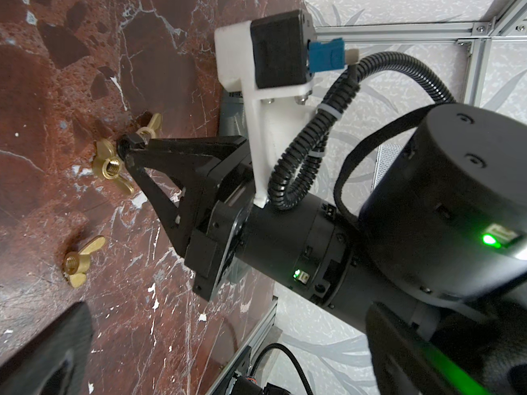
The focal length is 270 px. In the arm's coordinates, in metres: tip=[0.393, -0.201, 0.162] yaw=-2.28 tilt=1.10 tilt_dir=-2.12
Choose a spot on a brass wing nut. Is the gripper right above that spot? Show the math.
Brass wing nut: pixel (78, 258)
Where the gripper would land: (8, 218)
Gap right in the image ≈ 0.028 m
Gap up in the image ≈ -0.042 m
Image right, in the arm's axes = (cos(yaw), sin(yaw)) = (cos(-2.28), sin(-2.28)) = (-0.651, -0.759)
Image up, in the arm's axes = (-sin(yaw), cos(yaw)) = (0.759, -0.651)
Move = gap right × image right + gap up × image up = 0.028 × (-0.651, -0.759) + (-0.042) × (0.759, -0.651) = (-0.050, 0.006) m
Target = tip + move = (0.393, -0.201) + (-0.050, 0.006) = (0.343, -0.195) m
Distance to move = √((-0.050)² + 0.006²) = 0.050 m
Lined up (within 0.02 m)? 0.050 ≥ 0.02, so no
